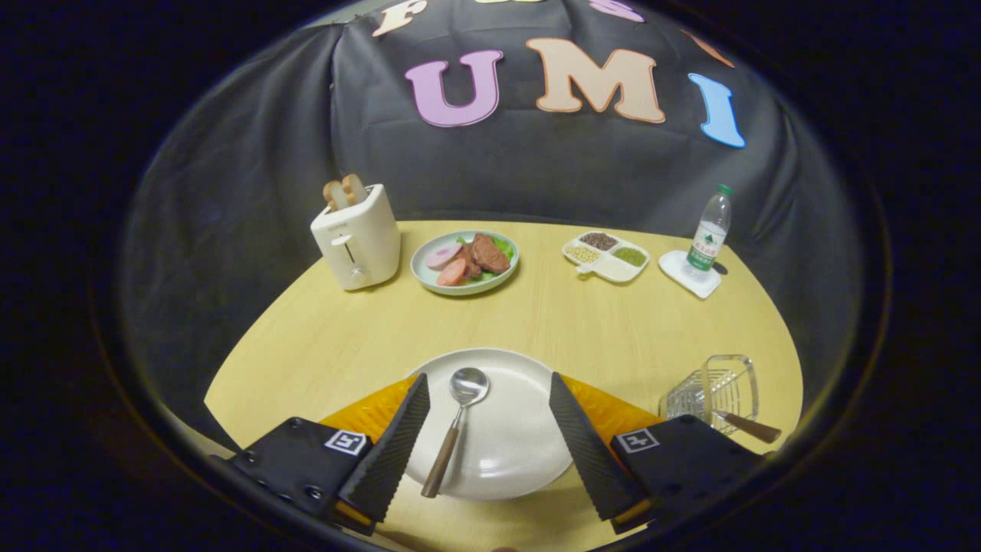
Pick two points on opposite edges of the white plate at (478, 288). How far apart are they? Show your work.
True span ≈ 21.5 cm
Edge pixels: (410, 263), (517, 263)
Apparent span = 517 - 410 = 107 px
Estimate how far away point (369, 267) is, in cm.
43.7
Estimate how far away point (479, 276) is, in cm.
46.1
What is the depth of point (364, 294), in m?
0.456
